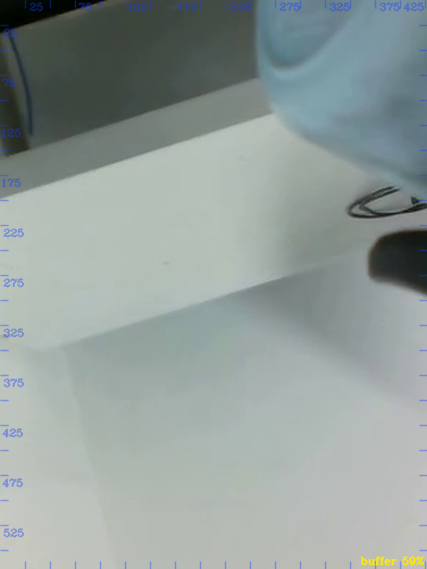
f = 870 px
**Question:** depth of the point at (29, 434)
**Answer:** 98.1cm.

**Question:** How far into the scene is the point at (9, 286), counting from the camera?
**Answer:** 85.6cm.

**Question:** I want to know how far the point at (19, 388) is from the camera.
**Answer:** 100.2cm.

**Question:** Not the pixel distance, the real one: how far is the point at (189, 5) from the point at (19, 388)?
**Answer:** 49.9cm.

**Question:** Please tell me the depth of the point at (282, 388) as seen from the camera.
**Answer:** 114.0cm.

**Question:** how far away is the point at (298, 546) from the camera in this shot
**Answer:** 106.7cm.

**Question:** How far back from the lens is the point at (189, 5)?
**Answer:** 105.8cm.

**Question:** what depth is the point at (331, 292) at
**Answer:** 116.9cm.

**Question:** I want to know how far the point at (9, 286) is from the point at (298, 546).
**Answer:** 49.3cm.

